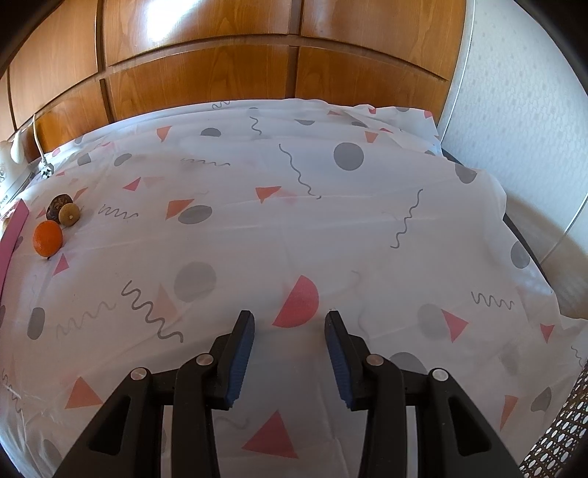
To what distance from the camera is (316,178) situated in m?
0.220

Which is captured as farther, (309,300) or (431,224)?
(431,224)

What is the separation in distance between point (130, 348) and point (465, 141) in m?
0.656

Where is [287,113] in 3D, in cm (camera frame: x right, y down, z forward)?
(-0.1, -25.3, 34.3)

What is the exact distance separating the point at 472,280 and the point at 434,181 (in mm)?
108

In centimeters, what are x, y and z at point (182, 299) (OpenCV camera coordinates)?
(-6.7, 2.7, 13.0)

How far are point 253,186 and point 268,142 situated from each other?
0.201 feet

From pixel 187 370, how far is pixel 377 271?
13.7 cm

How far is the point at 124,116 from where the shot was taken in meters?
0.309

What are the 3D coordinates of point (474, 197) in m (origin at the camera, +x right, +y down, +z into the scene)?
(0.205, -0.065, 0.179)

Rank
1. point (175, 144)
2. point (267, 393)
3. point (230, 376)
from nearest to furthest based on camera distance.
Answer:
point (230, 376) < point (267, 393) < point (175, 144)

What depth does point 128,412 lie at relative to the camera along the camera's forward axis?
0.044 metres

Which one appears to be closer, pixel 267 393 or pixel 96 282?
pixel 267 393

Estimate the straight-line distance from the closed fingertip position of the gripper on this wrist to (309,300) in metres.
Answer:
0.017

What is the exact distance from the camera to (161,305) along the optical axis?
0.414ft

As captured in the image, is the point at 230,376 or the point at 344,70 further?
the point at 344,70

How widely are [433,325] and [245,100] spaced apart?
0.448 meters

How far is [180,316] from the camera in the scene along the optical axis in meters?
0.123

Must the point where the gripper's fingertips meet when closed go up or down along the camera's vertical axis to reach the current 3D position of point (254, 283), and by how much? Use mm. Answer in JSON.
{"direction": "up", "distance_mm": 19}

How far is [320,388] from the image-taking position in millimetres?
103

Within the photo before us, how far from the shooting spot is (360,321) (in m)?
0.129

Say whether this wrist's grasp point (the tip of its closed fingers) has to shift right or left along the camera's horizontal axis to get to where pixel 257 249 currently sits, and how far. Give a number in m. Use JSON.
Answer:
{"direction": "left", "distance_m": 0.023}

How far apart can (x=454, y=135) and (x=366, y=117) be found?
10.74 inches

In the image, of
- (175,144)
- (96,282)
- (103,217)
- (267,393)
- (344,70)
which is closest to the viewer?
(267,393)

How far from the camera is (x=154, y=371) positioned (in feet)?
0.321

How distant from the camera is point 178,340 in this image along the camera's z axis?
0.113m

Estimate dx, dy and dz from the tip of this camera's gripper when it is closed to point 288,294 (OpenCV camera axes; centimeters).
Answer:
(-0.1, -1.3, 1.0)
